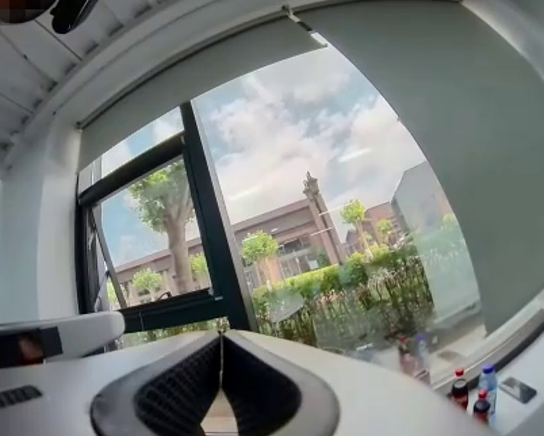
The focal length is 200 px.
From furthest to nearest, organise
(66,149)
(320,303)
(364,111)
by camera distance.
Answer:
(66,149)
(364,111)
(320,303)

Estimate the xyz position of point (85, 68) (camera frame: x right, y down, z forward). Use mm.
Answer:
(-1224, -1116, 888)

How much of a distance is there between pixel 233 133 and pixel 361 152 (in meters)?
0.545

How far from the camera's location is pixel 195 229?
34.40 inches

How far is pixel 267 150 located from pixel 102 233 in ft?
3.674

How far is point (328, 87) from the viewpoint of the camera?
0.869 metres

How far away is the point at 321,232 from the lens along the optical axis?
2.464 ft

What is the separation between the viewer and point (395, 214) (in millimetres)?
717

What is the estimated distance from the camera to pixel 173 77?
1.053 meters

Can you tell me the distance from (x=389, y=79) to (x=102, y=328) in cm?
122.3

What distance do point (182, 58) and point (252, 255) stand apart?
134.3cm

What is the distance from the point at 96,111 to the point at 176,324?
1.628 m

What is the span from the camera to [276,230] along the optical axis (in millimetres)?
774

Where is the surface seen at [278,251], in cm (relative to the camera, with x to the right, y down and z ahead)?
(2.5, 12.2, 76.1)

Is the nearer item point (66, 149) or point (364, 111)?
point (364, 111)

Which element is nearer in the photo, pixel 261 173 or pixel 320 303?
pixel 320 303

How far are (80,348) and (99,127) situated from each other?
1.648 metres

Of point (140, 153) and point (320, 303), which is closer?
point (320, 303)

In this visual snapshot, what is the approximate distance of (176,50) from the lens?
3.479ft

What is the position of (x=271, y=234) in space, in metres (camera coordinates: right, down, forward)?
(-0.001, 0.063, 0.774)

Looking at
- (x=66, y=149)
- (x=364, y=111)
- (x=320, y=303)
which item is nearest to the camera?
(x=320, y=303)

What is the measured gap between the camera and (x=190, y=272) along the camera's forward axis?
828 millimetres

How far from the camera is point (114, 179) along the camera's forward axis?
1.001m
